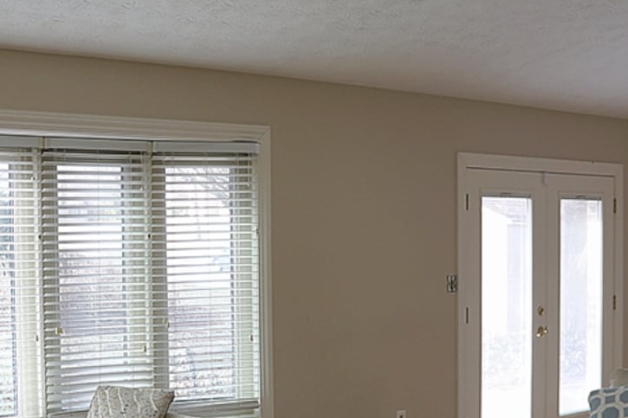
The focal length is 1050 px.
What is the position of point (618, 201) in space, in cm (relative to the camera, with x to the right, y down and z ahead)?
(222, -5, 768)

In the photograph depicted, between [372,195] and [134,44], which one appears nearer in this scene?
[134,44]

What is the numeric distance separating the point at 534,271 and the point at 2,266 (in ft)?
11.8

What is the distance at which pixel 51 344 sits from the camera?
4.92 m

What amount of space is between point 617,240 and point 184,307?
369cm

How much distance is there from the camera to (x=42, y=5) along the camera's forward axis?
166 inches

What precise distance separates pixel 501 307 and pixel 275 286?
1886 millimetres

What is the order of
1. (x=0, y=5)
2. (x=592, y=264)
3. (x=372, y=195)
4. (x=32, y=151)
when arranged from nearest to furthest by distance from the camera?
(x=0, y=5)
(x=32, y=151)
(x=372, y=195)
(x=592, y=264)

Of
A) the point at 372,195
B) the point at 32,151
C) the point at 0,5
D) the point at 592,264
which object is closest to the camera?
the point at 0,5

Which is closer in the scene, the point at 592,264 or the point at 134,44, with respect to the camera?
the point at 134,44

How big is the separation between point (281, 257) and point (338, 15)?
53.5 inches

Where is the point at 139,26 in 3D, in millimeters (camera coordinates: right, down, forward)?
(-753, -783, 4607)

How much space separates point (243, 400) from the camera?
5.47m

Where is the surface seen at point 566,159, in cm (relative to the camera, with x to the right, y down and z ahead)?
(173, -33, 725)

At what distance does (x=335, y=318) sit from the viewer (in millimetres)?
5806

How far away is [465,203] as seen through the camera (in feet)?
21.5

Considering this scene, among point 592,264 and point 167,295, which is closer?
point 167,295

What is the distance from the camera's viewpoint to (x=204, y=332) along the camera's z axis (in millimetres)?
5392

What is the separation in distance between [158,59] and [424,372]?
251 centimetres

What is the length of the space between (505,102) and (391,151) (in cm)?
110

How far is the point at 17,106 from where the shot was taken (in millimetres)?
4683

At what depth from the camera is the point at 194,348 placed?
5.36m

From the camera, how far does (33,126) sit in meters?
4.72
